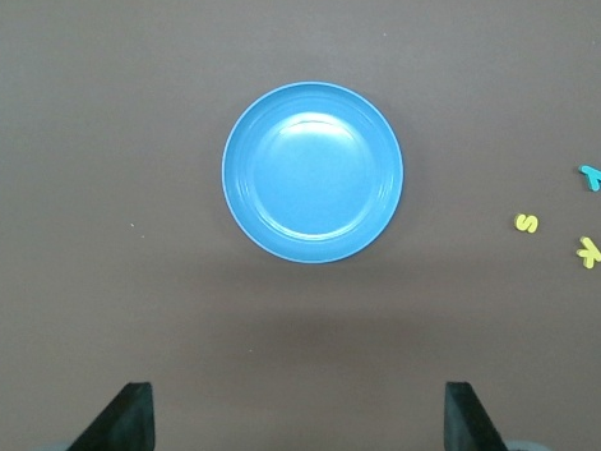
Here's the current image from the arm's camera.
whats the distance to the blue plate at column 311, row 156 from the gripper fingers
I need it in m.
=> 0.407 m
